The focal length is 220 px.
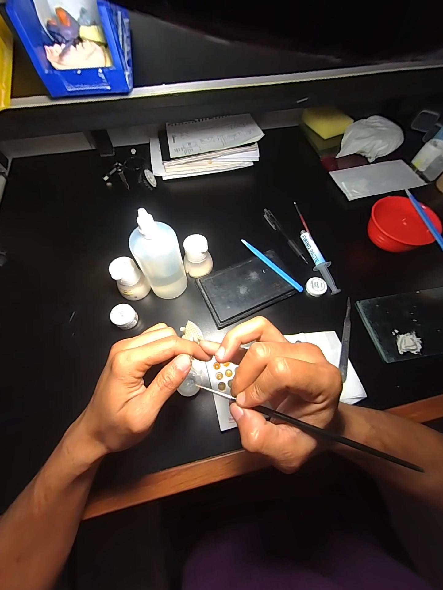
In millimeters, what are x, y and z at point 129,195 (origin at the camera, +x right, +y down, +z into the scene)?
(-205, -220, 491)

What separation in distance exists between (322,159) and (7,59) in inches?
23.14

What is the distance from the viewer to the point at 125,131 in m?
0.532

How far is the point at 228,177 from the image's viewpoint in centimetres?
52.6

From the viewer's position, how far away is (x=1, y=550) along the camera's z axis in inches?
7.19

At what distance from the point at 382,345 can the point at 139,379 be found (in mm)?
341

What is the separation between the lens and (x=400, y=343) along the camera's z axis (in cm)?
33.1

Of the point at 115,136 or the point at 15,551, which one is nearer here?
the point at 15,551

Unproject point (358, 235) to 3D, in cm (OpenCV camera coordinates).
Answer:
(28.8, -12.5, 46.6)

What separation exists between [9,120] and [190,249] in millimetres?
312

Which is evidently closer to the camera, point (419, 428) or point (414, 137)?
point (419, 428)

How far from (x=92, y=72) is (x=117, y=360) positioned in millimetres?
348

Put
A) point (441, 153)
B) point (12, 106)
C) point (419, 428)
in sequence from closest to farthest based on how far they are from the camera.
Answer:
point (419, 428) → point (12, 106) → point (441, 153)

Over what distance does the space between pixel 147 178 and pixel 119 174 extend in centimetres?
8.4

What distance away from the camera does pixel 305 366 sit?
15.8 cm

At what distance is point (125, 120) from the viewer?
0.379 m

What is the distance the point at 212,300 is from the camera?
1.153 feet

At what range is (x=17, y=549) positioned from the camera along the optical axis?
18.3 centimetres

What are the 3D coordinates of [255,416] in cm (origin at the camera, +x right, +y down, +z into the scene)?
(2.5, 9.0, 16.4)

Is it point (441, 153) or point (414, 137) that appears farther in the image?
point (414, 137)

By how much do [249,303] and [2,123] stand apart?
1.448 feet

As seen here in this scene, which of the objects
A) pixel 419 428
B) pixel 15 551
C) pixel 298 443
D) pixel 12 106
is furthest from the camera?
pixel 12 106

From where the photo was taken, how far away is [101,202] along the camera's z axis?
50.7 centimetres
